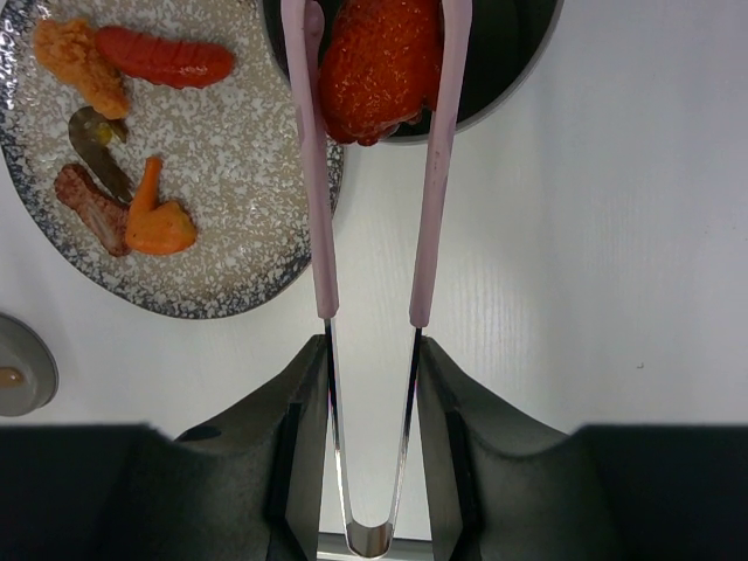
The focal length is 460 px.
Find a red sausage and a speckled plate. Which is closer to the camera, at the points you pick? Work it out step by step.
Red sausage: at (180, 64), depth ≈ 29.4 cm
Speckled plate: at (224, 137), depth ≈ 33.0 cm
Comparison: 29.4 < 33.0
Answer: red sausage
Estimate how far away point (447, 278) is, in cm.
34.2
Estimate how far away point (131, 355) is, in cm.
42.5
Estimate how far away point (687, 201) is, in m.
0.293
